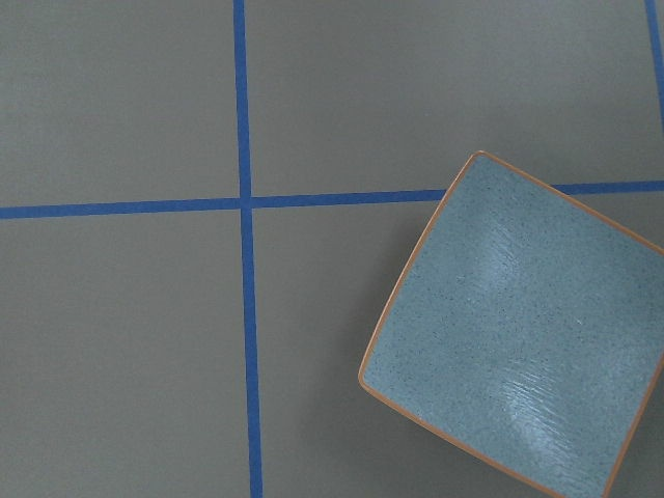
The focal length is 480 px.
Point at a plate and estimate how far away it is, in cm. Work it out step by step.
Pixel: (519, 342)
Opposite edges: (406, 264), (649, 395)
Apparent span = √((649 − 406)² + (395 − 264)²) = 276 px
Real span ≈ 21.7 cm
Distance from the camera = focal length × real span / apparent span = 480 × 21.7 / 276 = 37.7 cm
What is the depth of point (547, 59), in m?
0.463
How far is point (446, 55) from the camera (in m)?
0.456
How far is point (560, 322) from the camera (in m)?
0.389
